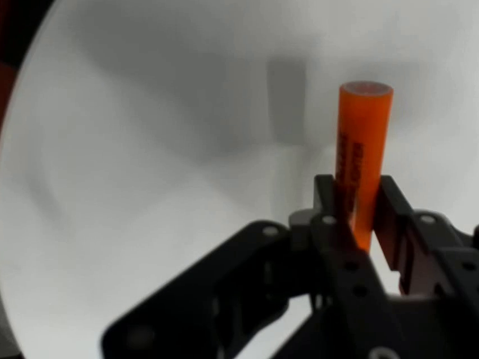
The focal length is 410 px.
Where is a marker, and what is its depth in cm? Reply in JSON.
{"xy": [364, 129], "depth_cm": 14.5}
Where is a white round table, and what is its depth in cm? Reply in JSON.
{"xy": [138, 247], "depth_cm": 24.5}
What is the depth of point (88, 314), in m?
0.263
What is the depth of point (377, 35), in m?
0.202
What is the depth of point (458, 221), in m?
0.251
